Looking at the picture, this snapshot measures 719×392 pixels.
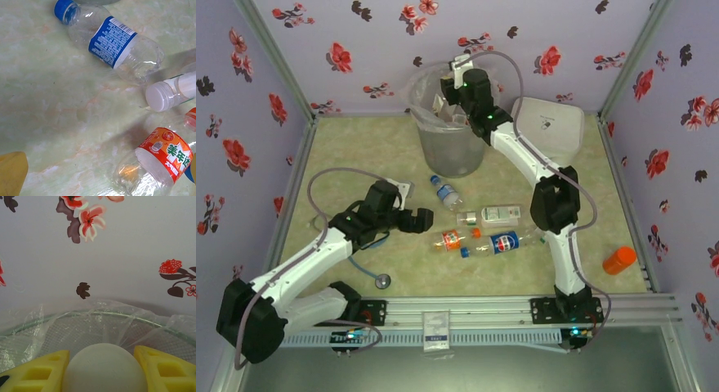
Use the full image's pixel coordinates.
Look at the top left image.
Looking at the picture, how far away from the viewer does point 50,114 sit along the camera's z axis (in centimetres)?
21.1

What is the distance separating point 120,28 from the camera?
19.8 cm

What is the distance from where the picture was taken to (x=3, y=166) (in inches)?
2.95

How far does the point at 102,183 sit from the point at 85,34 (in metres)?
0.194

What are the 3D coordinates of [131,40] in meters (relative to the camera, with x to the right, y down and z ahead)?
(0.040, -0.068, 0.194)

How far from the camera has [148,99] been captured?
9.46 inches

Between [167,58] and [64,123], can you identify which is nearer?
[64,123]

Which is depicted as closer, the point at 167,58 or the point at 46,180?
the point at 46,180

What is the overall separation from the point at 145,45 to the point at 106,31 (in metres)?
0.049

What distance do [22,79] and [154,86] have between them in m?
0.173

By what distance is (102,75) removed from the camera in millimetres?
242

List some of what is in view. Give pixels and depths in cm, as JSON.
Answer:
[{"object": "orange-labelled bottle", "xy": [163, 159], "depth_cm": 17.6}, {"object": "blue-labelled bottle", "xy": [113, 40], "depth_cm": 19.5}, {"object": "white-capped bottle", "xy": [191, 84], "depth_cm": 22.5}]

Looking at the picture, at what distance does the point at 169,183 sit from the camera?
17.4 cm

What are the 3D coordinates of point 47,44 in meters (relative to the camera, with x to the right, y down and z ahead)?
(-0.070, -0.073, 0.231)

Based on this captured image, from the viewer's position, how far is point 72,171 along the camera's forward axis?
0.202 metres

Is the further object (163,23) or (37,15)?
(163,23)

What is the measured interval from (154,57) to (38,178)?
0.649 feet

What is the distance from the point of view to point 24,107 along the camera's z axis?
0.205 metres
